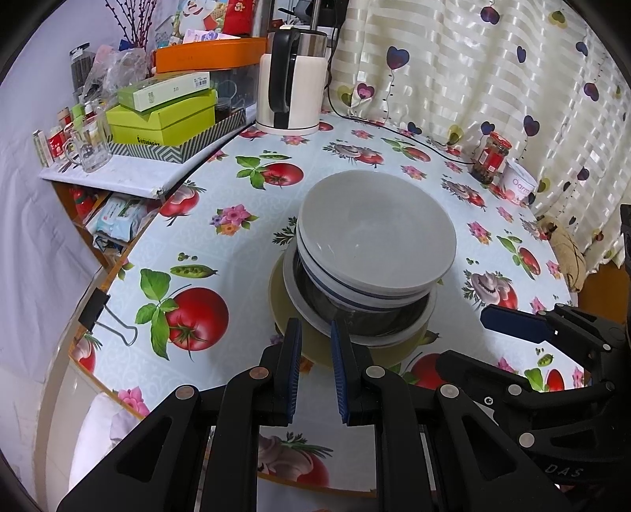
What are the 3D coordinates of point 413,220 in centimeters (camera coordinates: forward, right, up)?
(16.5, 7.3, 3.2)

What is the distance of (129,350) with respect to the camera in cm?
17.5

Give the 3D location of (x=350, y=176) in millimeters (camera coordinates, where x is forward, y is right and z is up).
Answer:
(181, 29, 69)

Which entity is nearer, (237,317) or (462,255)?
(237,317)

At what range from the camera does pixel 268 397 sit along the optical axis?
7.1cm

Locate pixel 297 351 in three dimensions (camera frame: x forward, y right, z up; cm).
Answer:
(9.5, -0.7, -3.6)

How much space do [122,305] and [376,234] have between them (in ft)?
0.857

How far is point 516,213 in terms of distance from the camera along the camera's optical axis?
0.435 m

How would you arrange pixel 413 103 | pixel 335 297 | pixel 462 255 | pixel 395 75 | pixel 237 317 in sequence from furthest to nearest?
pixel 413 103
pixel 395 75
pixel 462 255
pixel 237 317
pixel 335 297

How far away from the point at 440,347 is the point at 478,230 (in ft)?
0.822

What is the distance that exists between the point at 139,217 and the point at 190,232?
46.7 centimetres

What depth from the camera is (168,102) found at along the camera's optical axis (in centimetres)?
30.3

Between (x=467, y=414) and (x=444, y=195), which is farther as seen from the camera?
(x=444, y=195)

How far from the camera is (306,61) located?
33.3cm

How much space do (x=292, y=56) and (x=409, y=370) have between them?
0.513 meters

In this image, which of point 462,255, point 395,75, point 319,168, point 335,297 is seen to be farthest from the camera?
point 395,75

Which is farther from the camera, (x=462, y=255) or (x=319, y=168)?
(x=319, y=168)

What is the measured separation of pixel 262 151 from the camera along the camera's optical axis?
397mm

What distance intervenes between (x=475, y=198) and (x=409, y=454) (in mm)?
532

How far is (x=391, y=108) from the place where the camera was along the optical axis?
531 mm

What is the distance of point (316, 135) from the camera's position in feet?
1.535

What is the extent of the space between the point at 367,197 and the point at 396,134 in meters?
0.519

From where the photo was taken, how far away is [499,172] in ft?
1.642
